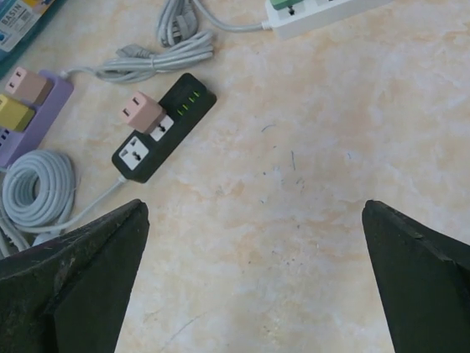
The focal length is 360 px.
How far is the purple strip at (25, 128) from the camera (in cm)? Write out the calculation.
Physical span ≈ 16.0 cm
Edges: (1, 166), (60, 77)
Apparent span = √((60 - 1)² + (166 - 77)²) = 107 px
Depth = focal length × physical span / apparent span = 360 × 16.0 / 107 = 53.8 cm
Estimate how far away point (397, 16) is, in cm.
44.7
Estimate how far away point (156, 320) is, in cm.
44.4
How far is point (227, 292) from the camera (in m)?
0.427
